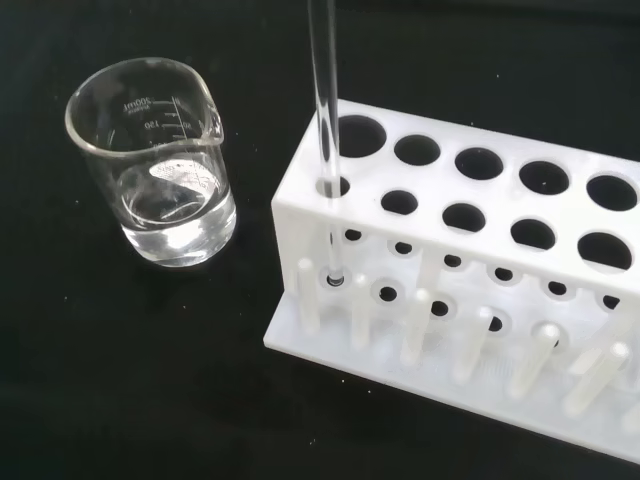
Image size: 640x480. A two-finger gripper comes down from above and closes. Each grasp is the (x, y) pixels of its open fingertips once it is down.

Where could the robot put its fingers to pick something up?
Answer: [[65, 175], [237, 121]]

